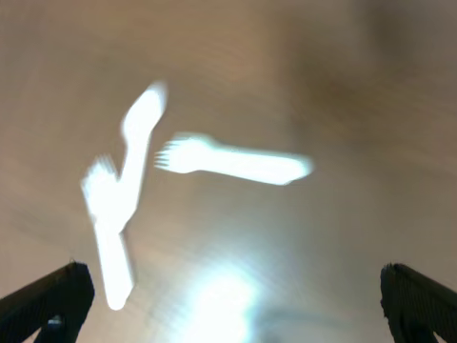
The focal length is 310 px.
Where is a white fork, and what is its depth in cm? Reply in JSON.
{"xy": [193, 152], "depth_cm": 35.1}
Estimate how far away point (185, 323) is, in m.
0.344
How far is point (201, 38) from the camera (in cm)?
35.7
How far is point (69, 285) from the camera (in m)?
0.084
